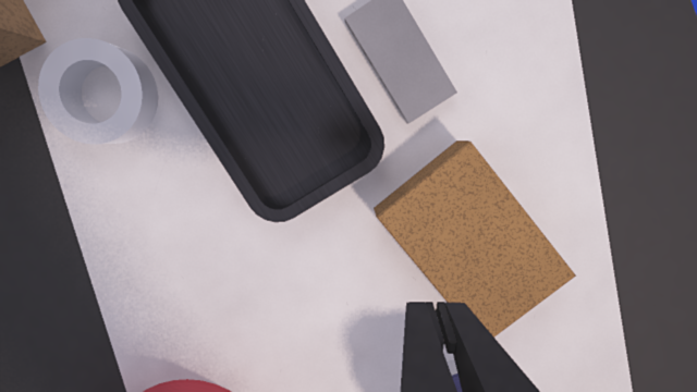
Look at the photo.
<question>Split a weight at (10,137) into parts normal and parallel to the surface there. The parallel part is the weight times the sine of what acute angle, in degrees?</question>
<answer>0</answer>
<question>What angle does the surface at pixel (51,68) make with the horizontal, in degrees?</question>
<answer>0</answer>
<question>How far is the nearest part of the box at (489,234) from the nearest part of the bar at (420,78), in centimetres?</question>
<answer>2.2</answer>
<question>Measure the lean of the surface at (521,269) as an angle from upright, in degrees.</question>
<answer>90</answer>
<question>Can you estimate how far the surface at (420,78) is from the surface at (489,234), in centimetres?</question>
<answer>8.8</answer>
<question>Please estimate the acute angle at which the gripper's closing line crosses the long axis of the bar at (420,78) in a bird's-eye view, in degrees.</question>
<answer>57</answer>
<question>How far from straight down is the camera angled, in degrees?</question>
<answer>8</answer>
